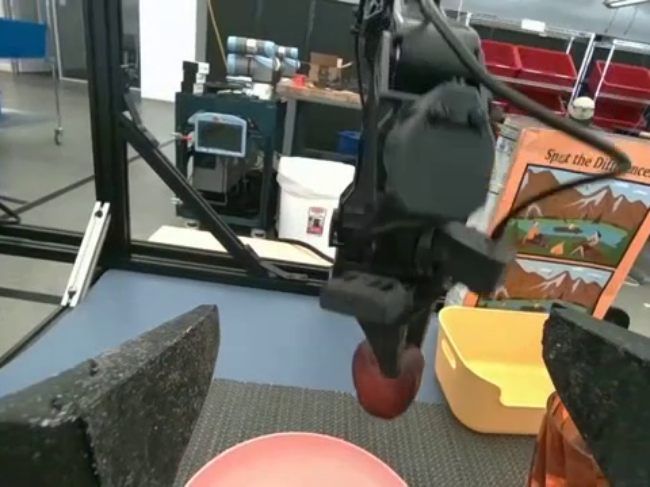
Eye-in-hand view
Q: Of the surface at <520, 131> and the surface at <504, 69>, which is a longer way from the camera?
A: the surface at <504, 69>
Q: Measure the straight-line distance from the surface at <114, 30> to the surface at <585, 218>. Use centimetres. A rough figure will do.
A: 60 cm
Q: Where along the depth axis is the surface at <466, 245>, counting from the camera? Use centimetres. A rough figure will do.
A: 32 cm
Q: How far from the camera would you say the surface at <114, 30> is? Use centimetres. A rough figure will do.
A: 53 cm
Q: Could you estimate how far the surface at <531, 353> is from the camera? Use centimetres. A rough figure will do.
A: 55 cm
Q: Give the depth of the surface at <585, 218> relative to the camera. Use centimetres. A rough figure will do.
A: 50 cm
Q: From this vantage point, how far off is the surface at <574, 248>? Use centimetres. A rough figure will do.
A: 52 cm
